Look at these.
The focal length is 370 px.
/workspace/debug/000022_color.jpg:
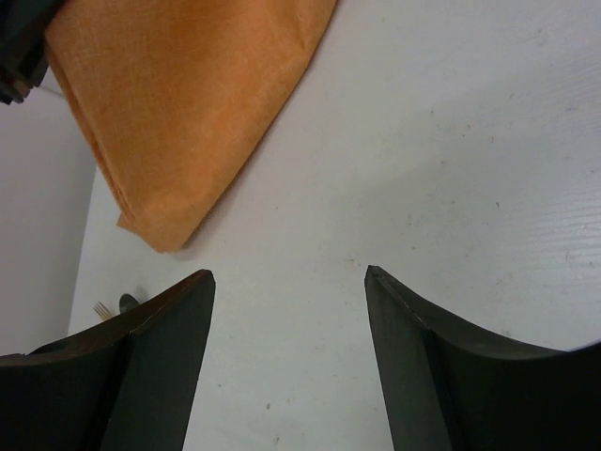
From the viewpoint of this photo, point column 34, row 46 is 27 cm away.
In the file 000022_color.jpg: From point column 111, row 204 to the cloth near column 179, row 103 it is 36 cm.
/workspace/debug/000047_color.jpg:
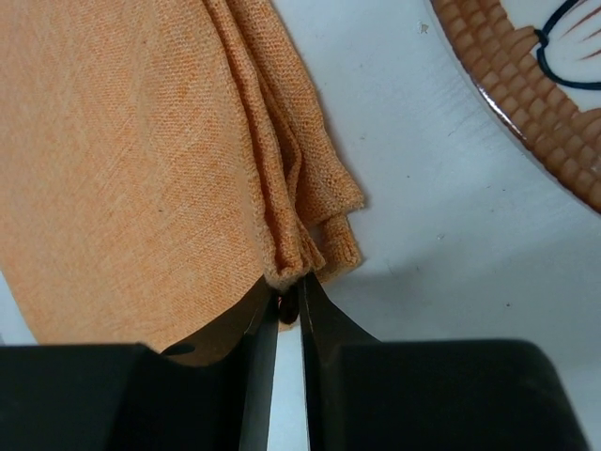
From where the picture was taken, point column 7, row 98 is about 30 cm away.
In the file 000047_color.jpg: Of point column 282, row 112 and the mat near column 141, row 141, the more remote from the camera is the mat near column 141, row 141.
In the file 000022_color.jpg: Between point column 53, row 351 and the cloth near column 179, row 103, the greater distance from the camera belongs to the cloth near column 179, row 103.
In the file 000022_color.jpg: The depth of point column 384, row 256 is 27 cm.
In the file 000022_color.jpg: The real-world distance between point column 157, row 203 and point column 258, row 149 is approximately 13 cm.
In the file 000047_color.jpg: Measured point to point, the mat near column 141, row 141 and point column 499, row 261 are 18 cm apart.
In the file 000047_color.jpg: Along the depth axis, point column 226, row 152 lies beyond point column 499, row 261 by 4 cm.
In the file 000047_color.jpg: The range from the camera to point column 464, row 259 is 12 cm.
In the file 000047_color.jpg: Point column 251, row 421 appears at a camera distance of 8 cm.
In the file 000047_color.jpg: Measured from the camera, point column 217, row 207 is 16 cm away.
